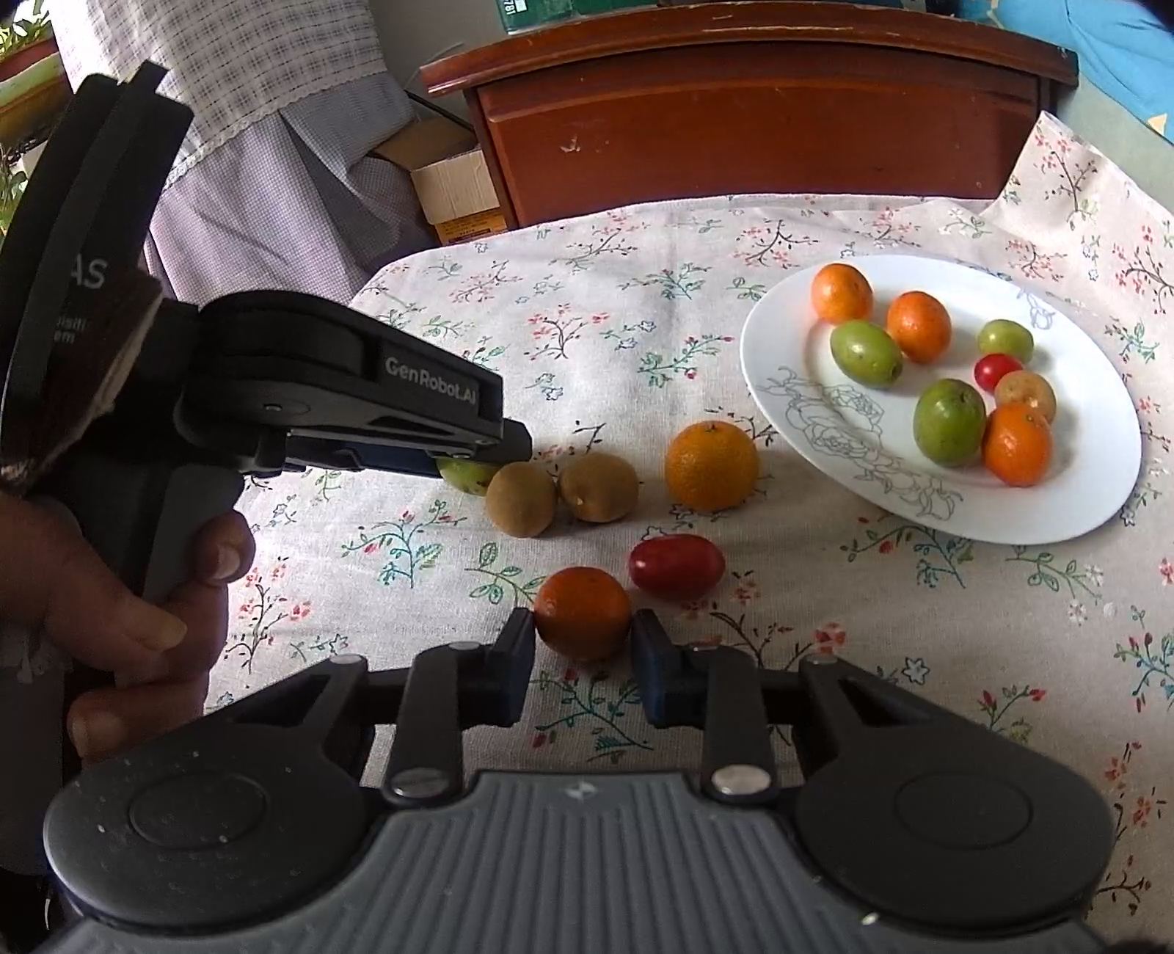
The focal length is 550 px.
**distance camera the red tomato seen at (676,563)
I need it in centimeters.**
16.9 centimeters

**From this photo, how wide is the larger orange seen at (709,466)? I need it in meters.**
0.034 meters

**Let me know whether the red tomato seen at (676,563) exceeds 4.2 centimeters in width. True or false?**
false

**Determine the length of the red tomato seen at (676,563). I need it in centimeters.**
3.2 centimeters

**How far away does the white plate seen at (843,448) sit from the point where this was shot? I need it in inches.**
7.3 inches

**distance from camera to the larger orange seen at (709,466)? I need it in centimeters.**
18.3 centimeters

